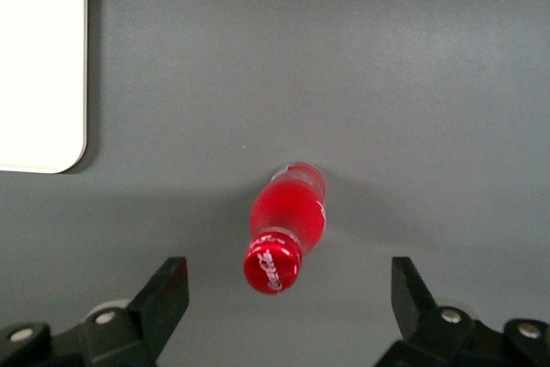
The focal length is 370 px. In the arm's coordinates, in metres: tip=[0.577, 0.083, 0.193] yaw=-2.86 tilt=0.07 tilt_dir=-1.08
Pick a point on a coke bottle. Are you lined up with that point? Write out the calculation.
Coke bottle: at (286, 229)
Going straight down, the gripper lands at: (288, 251)
Error right in the picture ≈ -0.003 m
Error up in the picture ≈ 0.005 m
Picture right, in the arm's axes = (cos(yaw), sin(yaw)) = (cos(-2.86), sin(-2.86)) = (-0.961, -0.278)
Picture up, in the arm's axes = (-sin(yaw), cos(yaw)) = (0.278, -0.961)
Move = error right · picture right + error up · picture up = -0.003 · (-0.961, -0.278) + 0.005 · (0.278, -0.961) = (0.004, -0.004) m
New position = tip + move = (0.577, 0.083) + (0.004, -0.004) = (0.581, 0.079) m
Distance to move = √(0.004² + (-0.004)²) = 0.006 m
Lined up (within 0.02 m)? 0.006 < 0.02, so yes
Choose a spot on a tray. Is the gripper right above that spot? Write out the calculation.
Tray: at (38, 44)
Going straight down, the gripper lands at: (288, 251)
Error right in the picture ≈ -0.254 m
Error up in the picture ≈ 0.137 m
Picture right, in the arm's axes = (cos(yaw), sin(yaw)) = (cos(-2.86), sin(-2.86)) = (-0.961, -0.278)
Picture up, in the arm's axes = (-sin(yaw), cos(yaw)) = (0.278, -0.961)
Move = error right · picture right + error up · picture up = -0.254 · (-0.961, -0.278) + 0.137 · (0.278, -0.961) = (0.282, -0.061) m
New position = tip + move = (0.577, 0.083) + (0.282, -0.061) = (0.859, 0.022) m
Distance to move = √(0.282² + (-0.061)²) = 0.289 m
Lined up (within 0.02 m)? 0.289 ≥ 0.02, so no
